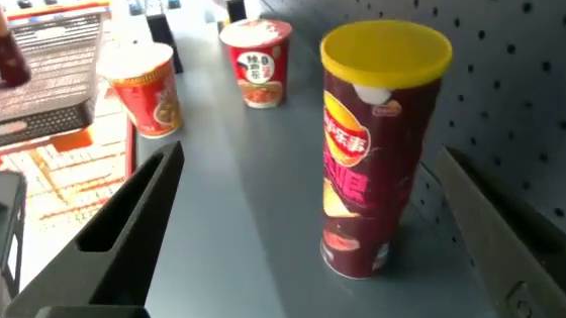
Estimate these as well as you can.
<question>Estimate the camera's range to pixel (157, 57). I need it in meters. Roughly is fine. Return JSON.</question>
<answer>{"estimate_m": 0.43}</answer>
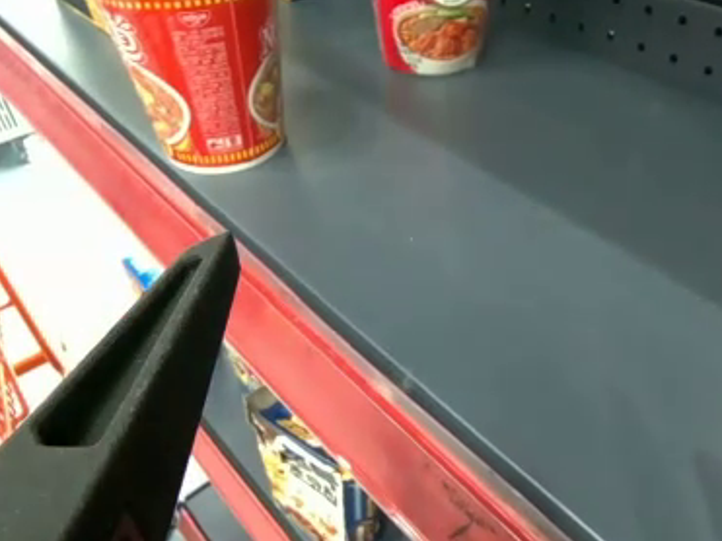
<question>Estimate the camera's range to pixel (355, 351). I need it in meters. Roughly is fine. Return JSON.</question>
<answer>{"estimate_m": 0.28}</answer>
